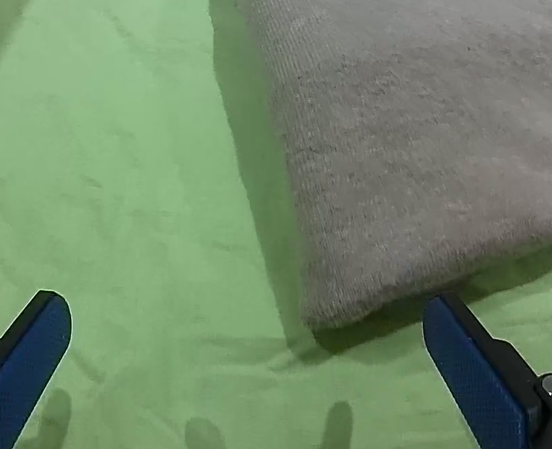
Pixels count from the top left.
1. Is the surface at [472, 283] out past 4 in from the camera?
Yes
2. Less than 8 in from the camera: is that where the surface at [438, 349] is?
Yes
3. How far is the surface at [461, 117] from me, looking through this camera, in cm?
17.7 cm
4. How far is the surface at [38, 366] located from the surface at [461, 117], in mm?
185 mm
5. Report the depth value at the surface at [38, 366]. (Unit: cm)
9.0 cm
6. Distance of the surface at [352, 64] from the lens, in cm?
17.2 cm
